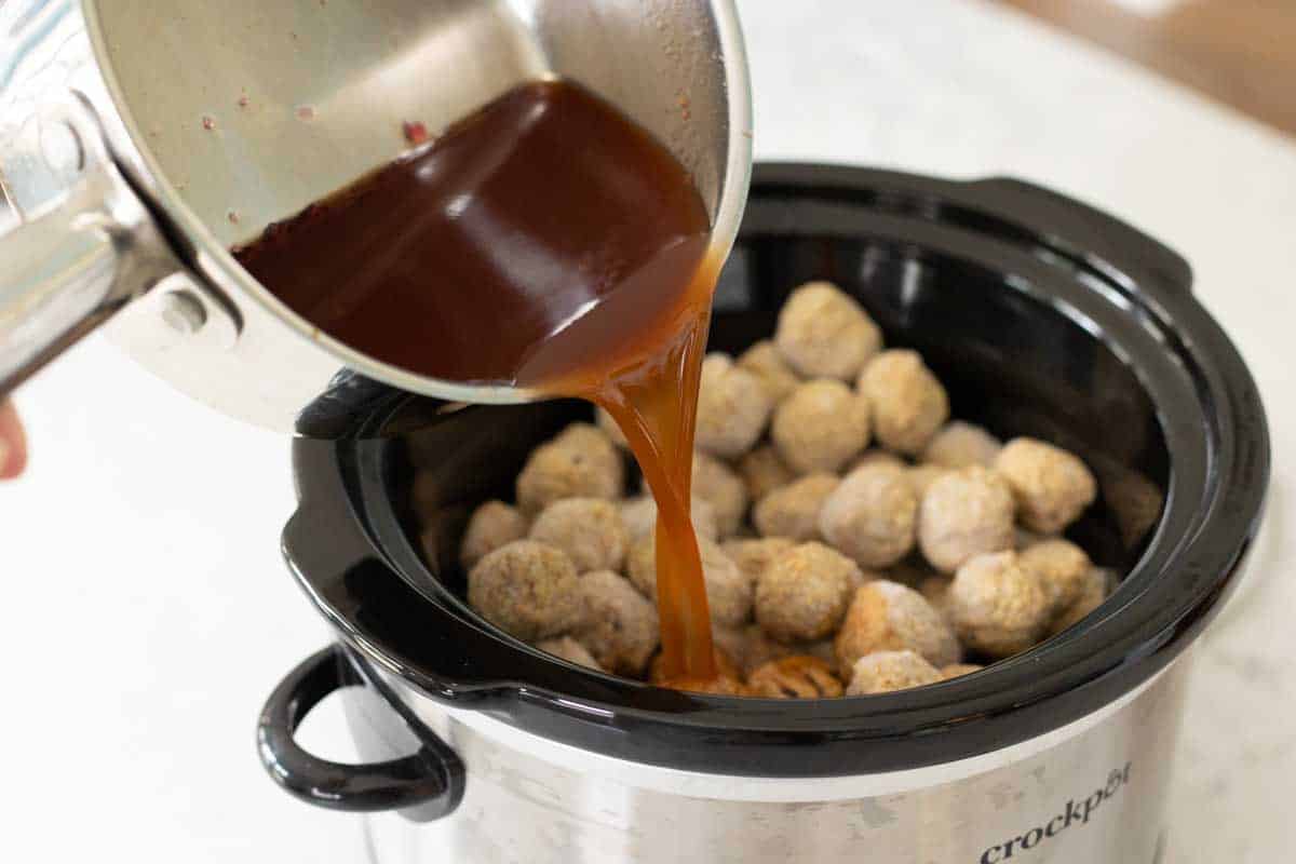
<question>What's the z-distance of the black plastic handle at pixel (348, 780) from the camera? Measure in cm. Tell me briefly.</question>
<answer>Depth: 61.9 cm.</answer>
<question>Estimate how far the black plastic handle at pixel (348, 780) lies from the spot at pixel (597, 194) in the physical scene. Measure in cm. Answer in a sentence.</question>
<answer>I'd say 17.4 cm.</answer>
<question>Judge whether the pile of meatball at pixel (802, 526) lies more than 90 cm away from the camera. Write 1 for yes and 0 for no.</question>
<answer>0</answer>
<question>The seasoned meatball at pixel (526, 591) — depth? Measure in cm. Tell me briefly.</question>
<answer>Around 67.2 cm.</answer>
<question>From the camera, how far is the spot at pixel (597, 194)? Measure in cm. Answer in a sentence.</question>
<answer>Its depth is about 65.1 cm.</answer>
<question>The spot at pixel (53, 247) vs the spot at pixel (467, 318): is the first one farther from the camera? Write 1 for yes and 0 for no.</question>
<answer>0</answer>
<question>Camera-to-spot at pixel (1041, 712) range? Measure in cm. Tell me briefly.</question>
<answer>Close to 57.6 cm.</answer>
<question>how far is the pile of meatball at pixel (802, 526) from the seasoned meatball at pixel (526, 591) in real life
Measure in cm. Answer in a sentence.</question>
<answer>I get 11.9 cm.</answer>
